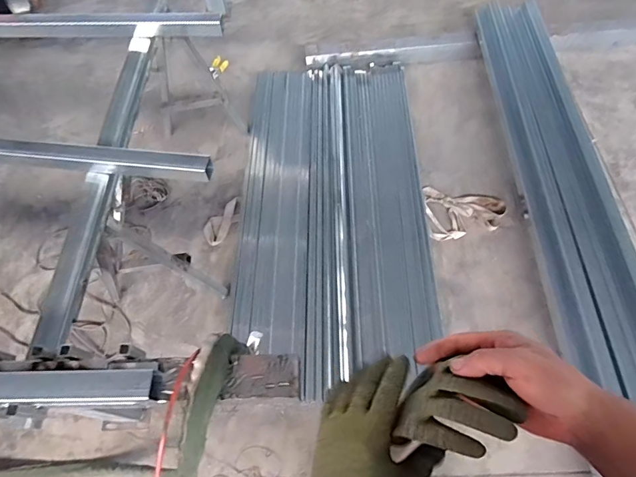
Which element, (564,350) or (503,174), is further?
(503,174)

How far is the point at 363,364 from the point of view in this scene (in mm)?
1436

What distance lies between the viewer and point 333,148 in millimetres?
1954

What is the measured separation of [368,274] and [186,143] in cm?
113.0

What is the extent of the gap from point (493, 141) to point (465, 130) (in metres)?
0.153

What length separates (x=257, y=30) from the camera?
2.441 metres

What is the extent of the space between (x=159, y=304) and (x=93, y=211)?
2.361 ft

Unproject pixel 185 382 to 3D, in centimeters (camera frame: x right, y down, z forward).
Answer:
(-23.9, 26.0, 72.8)

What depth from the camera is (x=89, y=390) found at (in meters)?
0.726

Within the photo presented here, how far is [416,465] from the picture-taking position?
16.09 inches

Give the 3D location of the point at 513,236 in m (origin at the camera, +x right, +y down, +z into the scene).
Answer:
(0.828, -0.010, 1.719)

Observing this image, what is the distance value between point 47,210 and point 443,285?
1811 millimetres

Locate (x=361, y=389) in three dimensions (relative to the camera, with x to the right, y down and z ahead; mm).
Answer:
(48, 167, 448)

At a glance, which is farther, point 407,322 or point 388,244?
point 388,244

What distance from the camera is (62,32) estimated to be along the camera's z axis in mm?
1949

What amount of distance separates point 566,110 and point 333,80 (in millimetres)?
1090

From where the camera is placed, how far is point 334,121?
2029 mm

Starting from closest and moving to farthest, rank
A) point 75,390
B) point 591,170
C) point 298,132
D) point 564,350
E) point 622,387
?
point 75,390 < point 622,387 < point 564,350 < point 591,170 < point 298,132

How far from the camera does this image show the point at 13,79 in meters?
2.208

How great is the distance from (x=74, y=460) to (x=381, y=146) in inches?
68.32

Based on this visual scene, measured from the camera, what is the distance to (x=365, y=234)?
5.569 ft

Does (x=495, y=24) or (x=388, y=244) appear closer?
(x=388, y=244)

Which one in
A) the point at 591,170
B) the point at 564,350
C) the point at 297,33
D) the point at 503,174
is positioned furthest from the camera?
the point at 297,33
